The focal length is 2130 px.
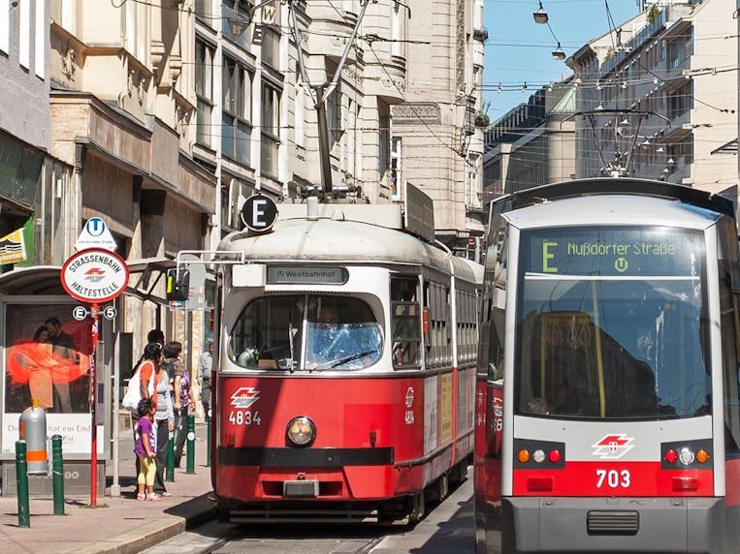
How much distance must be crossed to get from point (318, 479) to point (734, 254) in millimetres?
5259

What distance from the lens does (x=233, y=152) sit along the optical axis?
1996 inches

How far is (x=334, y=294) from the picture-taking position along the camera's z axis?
2133 centimetres

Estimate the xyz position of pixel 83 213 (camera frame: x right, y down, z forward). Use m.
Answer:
(-4.90, -1.09, 36.85)

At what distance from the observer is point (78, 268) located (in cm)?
2299

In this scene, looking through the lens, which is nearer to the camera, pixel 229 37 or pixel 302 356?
pixel 302 356

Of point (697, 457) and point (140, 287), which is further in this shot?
point (140, 287)

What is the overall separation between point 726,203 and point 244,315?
19.6ft

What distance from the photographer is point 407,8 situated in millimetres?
74388

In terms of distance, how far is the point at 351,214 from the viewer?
22690 mm

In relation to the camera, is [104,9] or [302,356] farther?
[104,9]

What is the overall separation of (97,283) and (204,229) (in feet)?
86.4

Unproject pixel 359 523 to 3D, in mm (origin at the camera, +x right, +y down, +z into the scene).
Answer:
(-114, 2679, 23153)

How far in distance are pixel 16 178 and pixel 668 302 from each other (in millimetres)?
17690

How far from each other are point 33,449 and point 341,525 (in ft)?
12.0

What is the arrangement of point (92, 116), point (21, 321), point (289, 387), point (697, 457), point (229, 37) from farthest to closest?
1. point (229, 37)
2. point (92, 116)
3. point (21, 321)
4. point (289, 387)
5. point (697, 457)

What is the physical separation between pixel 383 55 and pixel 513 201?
53.2 meters

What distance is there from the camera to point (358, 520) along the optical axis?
73.5 ft

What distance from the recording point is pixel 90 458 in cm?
2476

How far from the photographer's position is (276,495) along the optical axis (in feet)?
68.8

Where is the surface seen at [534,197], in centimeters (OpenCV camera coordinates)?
(137, -66, 1760)

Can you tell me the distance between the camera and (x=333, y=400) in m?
21.0

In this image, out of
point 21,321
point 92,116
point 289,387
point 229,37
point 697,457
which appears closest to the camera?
point 697,457
